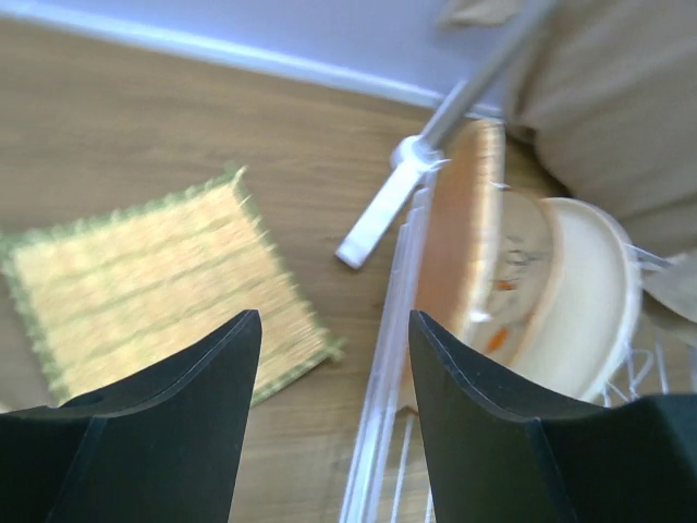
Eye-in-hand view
the point at <538, 218>/the point at <94, 29> farther from lens ... point at <94, 29>
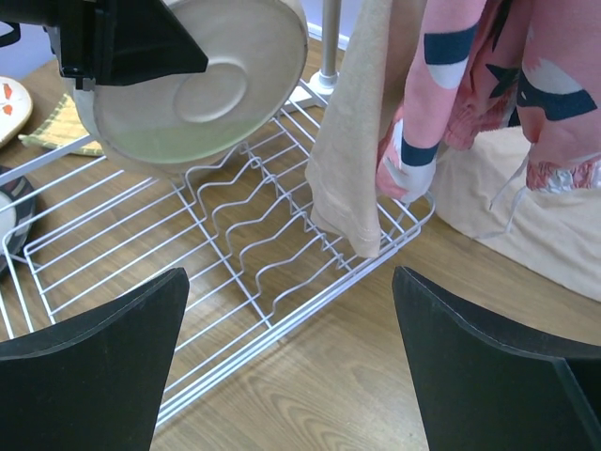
the point at <40, 378>/the point at <86, 54> farther from lens ... point at <86, 54>
